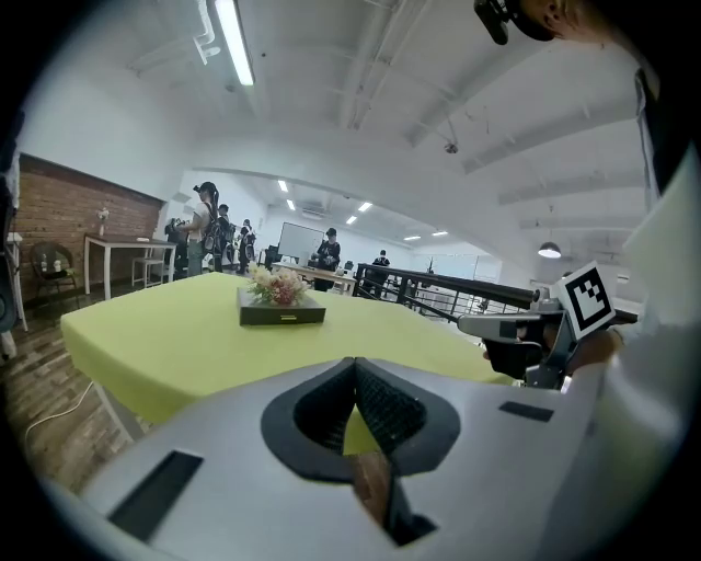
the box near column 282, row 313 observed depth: 16 inches
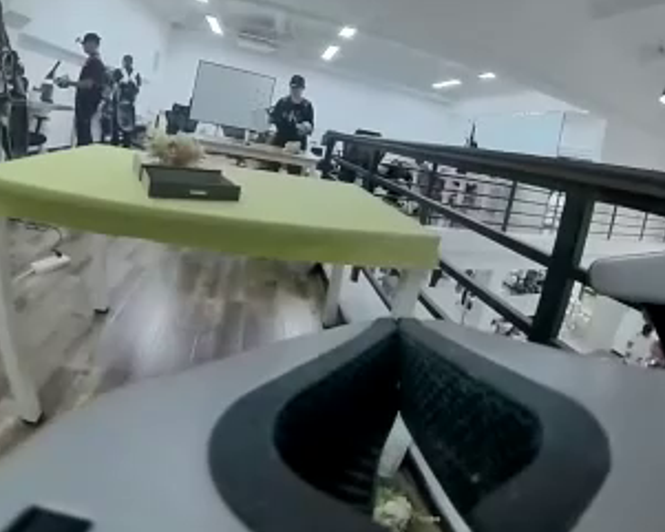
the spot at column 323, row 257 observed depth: 32 inches
